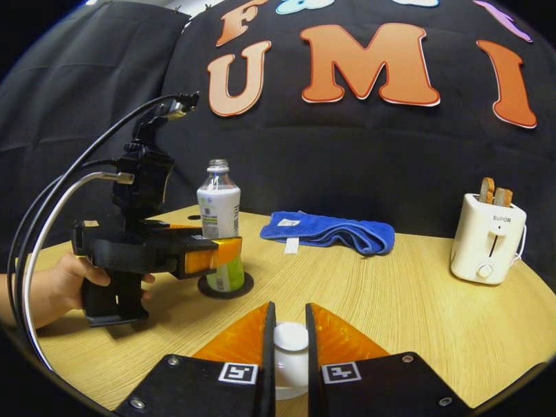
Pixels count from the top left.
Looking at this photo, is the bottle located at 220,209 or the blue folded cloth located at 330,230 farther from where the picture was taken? The blue folded cloth
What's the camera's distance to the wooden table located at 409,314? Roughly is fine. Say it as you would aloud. Twenty-three centimetres
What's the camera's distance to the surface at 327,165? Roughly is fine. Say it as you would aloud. Fifty-seven centimetres
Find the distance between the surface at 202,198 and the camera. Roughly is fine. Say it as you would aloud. Twenty-six centimetres
